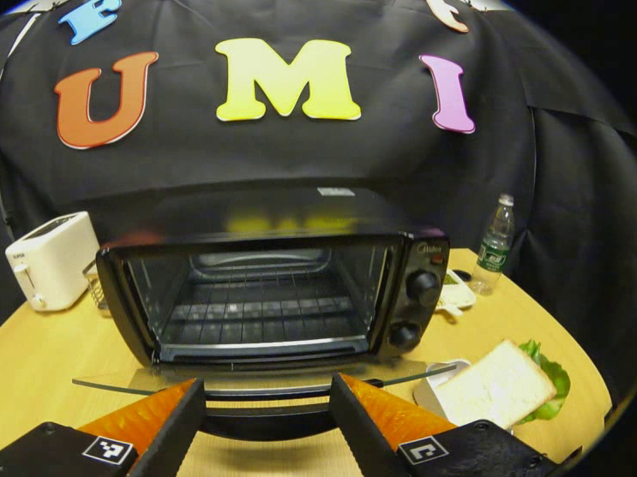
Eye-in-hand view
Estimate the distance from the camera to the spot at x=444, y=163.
25.2 inches
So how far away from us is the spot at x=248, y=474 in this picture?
5.6 inches
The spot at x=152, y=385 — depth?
8.6 inches
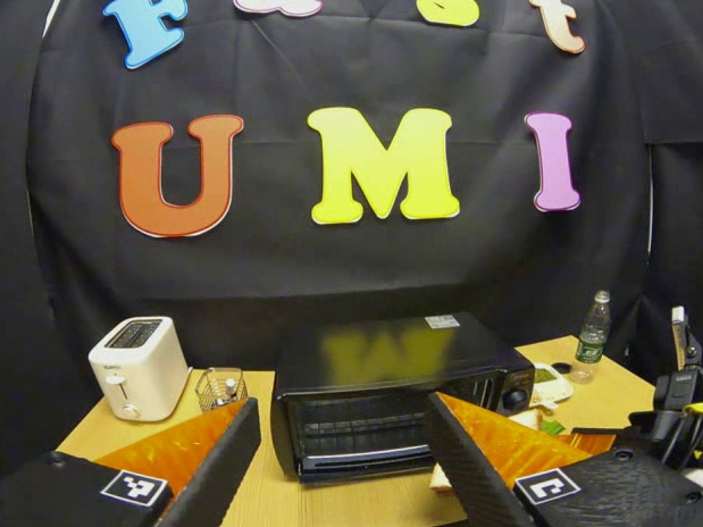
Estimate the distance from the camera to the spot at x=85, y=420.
17.5 inches
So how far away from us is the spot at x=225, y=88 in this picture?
25.1 inches
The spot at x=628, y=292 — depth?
32.8 inches
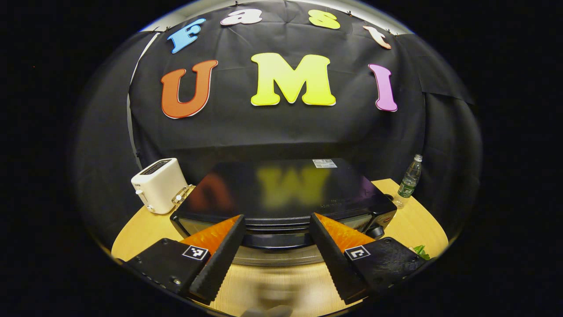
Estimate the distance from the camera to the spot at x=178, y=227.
5.2 inches
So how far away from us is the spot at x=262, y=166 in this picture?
10.5 inches
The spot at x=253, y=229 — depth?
5.2 inches
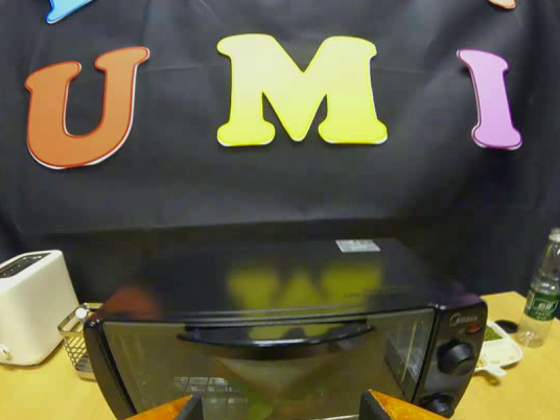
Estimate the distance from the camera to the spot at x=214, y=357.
8.0 inches
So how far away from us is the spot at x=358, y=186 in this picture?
23.7 inches
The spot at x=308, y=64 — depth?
23.1 inches
